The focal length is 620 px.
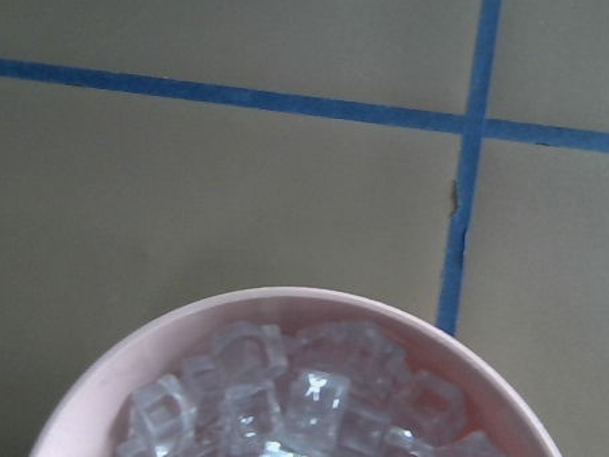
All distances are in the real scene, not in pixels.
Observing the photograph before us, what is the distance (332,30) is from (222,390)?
193mm

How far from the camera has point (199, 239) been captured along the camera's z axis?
329 mm

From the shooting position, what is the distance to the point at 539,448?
204 millimetres

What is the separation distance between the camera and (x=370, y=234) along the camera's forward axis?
31.7 centimetres

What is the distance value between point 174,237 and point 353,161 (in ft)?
0.332

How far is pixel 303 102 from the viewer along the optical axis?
331mm

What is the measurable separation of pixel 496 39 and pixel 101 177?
0.219 metres

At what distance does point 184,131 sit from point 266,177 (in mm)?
51

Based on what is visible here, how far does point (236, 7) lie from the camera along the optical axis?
34.4 centimetres

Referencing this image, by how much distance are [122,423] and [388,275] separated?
142mm

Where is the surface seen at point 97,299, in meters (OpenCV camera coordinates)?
(-0.109, 0.038, 0.333)

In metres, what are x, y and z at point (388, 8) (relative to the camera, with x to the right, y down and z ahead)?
(0.044, -0.115, 0.331)

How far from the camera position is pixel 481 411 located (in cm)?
24.3

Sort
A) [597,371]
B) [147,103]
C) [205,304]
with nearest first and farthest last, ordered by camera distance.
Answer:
[205,304], [597,371], [147,103]

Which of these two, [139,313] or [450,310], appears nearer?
[450,310]

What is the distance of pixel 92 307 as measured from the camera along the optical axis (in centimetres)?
33.3

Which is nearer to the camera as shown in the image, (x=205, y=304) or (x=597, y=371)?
(x=205, y=304)

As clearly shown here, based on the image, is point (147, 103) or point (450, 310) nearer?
point (450, 310)

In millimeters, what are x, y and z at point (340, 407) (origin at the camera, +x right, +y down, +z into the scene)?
(14, 68, 234)

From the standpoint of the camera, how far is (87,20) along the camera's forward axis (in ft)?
1.164

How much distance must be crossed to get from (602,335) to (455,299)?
72mm

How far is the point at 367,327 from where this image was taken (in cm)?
24.0

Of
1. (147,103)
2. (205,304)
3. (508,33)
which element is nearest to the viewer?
(205,304)
